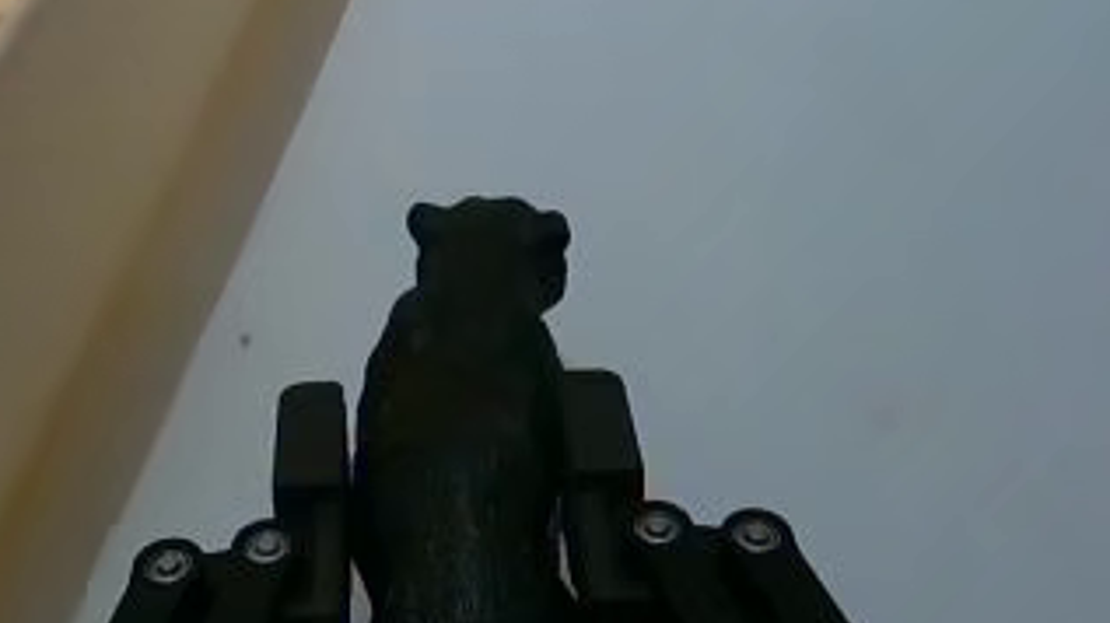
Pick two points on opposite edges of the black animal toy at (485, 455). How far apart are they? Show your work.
Actual size ≈ 2.4 cm
Edge pixels: (355, 455), (562, 455)
Size in the image = 562 − 355 = 207 px
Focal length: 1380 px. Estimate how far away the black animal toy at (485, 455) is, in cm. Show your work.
Distance = focal length × actual size / size in the image = 1380 × 2.4 / 207 = 16.0 cm
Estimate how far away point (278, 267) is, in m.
0.245
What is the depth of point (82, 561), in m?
0.205
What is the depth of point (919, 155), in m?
0.263
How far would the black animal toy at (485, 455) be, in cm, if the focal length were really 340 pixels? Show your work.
Distance = focal length × actual size / size in the image = 340 × 2.4 / 207 = 3.9 cm
